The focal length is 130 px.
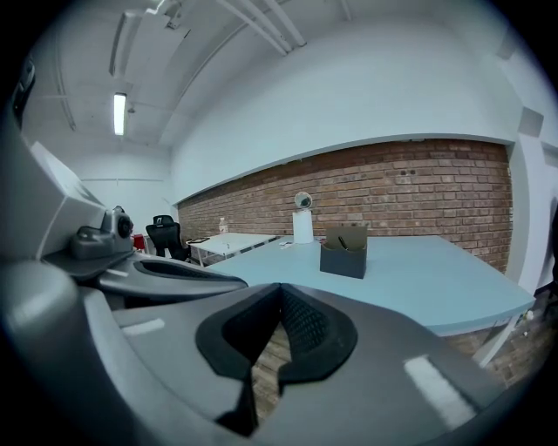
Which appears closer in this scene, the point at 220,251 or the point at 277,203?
the point at 220,251

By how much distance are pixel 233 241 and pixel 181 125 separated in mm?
2932

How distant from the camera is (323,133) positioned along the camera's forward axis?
2.606 feet

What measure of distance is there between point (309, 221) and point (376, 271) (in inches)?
20.34

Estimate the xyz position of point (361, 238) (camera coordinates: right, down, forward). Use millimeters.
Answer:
(274, 59, 403)

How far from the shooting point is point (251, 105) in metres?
1.10

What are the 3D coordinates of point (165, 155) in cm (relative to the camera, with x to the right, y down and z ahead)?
(-301.6, -171.5, 258.2)

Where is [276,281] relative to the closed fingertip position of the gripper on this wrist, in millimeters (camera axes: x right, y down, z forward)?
(-5, 149, 306)

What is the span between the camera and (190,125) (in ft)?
6.36

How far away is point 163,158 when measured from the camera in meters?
2.56

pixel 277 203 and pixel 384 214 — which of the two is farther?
pixel 277 203

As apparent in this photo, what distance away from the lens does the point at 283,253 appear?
0.70 meters

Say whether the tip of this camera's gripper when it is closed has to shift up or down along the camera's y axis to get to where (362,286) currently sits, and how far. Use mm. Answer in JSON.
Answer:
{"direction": "down", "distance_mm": 135}

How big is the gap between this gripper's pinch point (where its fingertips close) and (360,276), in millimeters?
378

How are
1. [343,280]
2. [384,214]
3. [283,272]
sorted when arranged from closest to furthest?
1. [343,280]
2. [283,272]
3. [384,214]

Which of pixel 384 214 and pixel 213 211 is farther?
pixel 213 211

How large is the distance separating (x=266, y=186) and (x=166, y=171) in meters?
3.27

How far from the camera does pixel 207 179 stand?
1.62 metres

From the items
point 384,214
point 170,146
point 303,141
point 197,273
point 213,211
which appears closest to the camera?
point 197,273

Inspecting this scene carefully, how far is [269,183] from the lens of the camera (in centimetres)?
122.4

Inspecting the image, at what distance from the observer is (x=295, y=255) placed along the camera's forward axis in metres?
0.64

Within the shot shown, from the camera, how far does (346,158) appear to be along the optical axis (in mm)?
843

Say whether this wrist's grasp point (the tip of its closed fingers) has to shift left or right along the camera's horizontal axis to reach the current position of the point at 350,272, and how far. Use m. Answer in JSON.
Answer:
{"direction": "right", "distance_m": 0.233}

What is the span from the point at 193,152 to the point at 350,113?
2331 mm

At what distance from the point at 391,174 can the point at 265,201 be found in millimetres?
1058

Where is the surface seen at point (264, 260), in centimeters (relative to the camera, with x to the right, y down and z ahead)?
(-7.6, 18.9, 61.7)

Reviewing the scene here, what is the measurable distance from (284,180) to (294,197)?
0.18m
